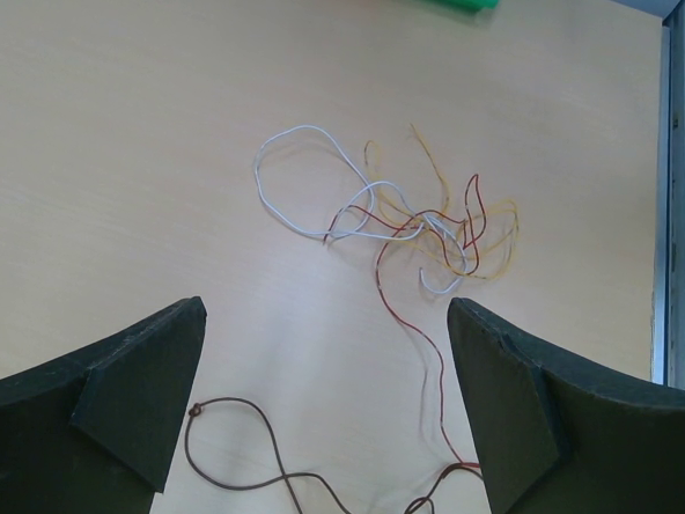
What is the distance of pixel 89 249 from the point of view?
332 millimetres

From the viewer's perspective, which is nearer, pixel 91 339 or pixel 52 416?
pixel 52 416

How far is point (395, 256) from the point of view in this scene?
0.36 m

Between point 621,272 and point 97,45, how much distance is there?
508mm

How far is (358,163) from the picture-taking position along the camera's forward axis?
15.50 inches

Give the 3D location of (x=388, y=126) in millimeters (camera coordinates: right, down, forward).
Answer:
(42, -119, 415)

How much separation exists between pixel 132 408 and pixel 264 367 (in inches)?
8.64

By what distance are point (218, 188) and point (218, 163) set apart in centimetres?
2.4

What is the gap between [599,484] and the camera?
2.54 inches

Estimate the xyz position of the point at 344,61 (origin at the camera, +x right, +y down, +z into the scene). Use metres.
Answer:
(0.002, -0.190, 0.440)

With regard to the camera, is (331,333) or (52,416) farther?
(331,333)

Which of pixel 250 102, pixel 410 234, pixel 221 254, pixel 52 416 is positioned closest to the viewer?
pixel 52 416

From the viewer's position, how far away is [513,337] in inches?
4.05

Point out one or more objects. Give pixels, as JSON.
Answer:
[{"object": "dark brown cable", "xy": [259, 465]}]

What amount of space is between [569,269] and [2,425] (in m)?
0.40

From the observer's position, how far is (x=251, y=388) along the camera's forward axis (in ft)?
1.01

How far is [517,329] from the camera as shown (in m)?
0.11

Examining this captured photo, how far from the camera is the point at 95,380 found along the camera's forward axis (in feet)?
0.28
